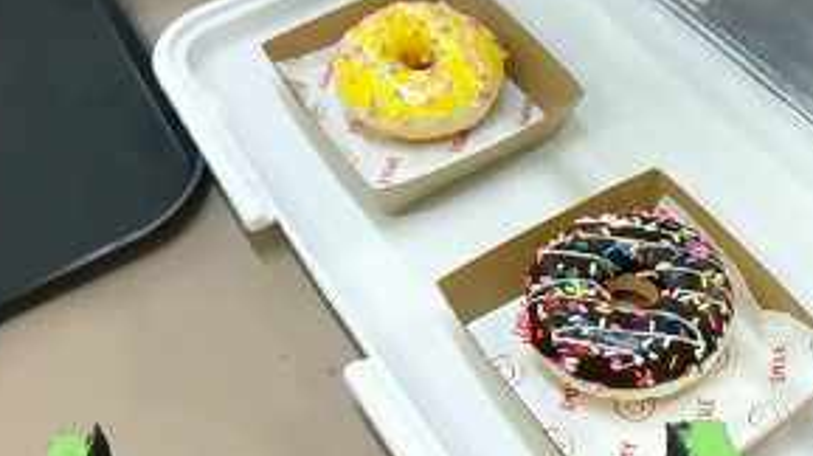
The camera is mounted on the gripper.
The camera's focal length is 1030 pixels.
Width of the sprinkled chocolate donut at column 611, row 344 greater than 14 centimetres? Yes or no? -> No.
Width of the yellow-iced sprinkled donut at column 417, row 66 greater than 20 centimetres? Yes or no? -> No.
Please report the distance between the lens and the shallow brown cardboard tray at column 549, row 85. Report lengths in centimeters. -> About 54.9 centimetres.
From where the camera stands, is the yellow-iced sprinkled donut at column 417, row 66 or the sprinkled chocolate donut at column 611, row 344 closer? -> The sprinkled chocolate donut.
